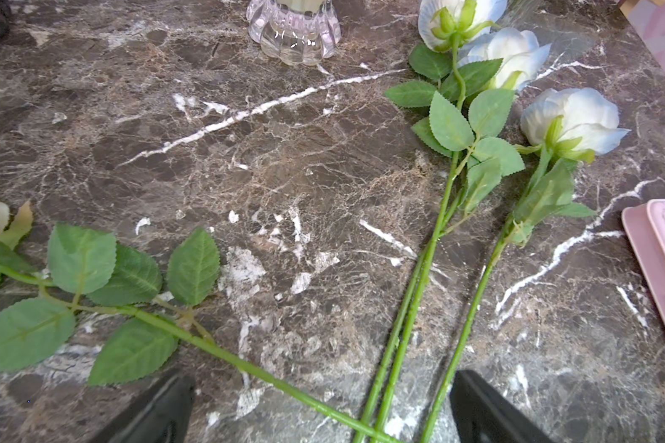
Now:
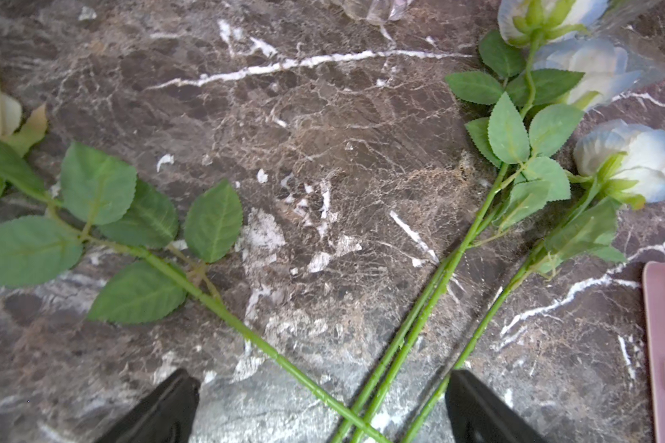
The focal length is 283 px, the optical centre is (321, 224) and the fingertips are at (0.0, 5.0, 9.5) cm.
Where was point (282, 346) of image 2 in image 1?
[280, 372]
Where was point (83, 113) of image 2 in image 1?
[64, 200]
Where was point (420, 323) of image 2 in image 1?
[411, 319]
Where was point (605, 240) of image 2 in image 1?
[566, 199]
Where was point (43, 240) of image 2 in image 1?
[38, 320]
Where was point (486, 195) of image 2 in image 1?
[446, 184]
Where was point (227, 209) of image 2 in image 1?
[204, 253]
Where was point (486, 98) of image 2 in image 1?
[425, 100]
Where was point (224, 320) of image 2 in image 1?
[219, 358]
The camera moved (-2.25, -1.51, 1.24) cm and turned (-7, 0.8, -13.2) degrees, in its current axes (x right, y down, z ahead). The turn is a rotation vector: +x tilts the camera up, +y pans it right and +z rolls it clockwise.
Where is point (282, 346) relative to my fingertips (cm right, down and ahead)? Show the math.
Same point in image 1: (280, 372)
Lens distortion: small
With the camera's turn undone = (280, 372) rotated by (7, -0.8, 13.2) degrees = (251, 318)
Parallax in x = 251 - 282 = -31 px
Pixels from centre = 251 - 321 = -70 px
Depth = (focal length * move right - pixels from centre * move ahead) / parallax = (283 * (-2.25) - (-70) * 1.24) / (-31) = (-636.75 - (-86.8)) / (-31) = -549.95 / (-31) = 17.7 cm
Right of the camera ~ -2.4 cm
Down from the camera ~ 7.2 cm
From the fingertips = (right, down, depth) - fingertips = (-2.4, 7.2, 17.7) - (0.0, 5.0, 9.5) = (-2.4, 2.2, 8.2) cm
If I closed now, would that point be between the fingertips? no
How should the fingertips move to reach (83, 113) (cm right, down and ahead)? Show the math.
Same point in image 1: (64, 200)
Lens distortion: small
With the camera's turn undone = (64, 200) rotated by (7, -0.8, 13.2) degrees = (65, 103)
Parallax in x = 65 - 83 = -18 px
Pixels from centre = 65 - 321 = -256 px
Depth = (focal length * move right - pixels from centre * move ahead) / parallax = (283 * (-2.25) - (-256) * 1.24) / (-18) = (-636.75 - (-317.44)) / (-18) = -319.31 / (-18) = 17.7 cm
Right of the camera ~ -14.9 cm
Down from the camera ~ -6.6 cm
From the fingertips = (right, down, depth) - fingertips = (-14.9, -6.6, 17.7) - (0.0, 5.0, 9.5) = (-14.9, -11.6, 8.2) cm
If I closed now, would that point be between the fingertips? no
